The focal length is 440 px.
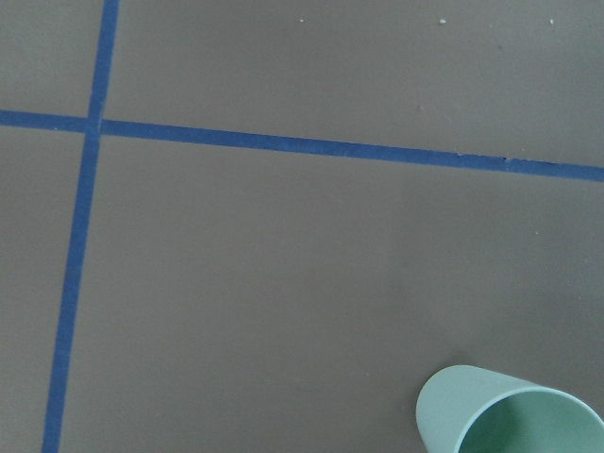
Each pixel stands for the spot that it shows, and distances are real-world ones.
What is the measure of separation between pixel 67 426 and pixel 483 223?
288mm

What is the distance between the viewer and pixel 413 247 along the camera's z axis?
28.2 cm

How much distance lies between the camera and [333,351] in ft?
0.90

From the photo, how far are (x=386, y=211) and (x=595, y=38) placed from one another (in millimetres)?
192

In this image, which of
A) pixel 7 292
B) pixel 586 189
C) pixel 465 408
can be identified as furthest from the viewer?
pixel 586 189

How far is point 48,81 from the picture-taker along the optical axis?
0.910 ft

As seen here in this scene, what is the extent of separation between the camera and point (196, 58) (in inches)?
11.18

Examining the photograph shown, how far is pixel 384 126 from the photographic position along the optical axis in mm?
287

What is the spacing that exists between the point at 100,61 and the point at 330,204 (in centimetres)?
17.4

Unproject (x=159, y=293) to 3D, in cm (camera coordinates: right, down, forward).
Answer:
(-8.8, 4.0, 27.1)

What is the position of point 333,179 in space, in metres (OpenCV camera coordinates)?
(0.020, -0.031, 0.283)

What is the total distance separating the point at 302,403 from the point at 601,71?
0.984 feet

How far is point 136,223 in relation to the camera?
0.898ft

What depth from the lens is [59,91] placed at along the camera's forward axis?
277 mm

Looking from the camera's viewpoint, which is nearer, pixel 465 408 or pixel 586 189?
pixel 465 408

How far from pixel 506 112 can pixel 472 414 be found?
196 millimetres

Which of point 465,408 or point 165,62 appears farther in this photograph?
point 165,62

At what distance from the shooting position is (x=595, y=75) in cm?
29.9

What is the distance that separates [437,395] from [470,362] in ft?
0.14

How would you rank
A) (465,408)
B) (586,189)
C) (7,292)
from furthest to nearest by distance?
1. (586,189)
2. (7,292)
3. (465,408)

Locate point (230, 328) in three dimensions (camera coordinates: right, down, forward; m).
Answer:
(-0.044, 0.062, 0.272)

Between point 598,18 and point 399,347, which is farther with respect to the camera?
point 598,18

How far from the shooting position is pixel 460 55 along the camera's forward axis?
294mm
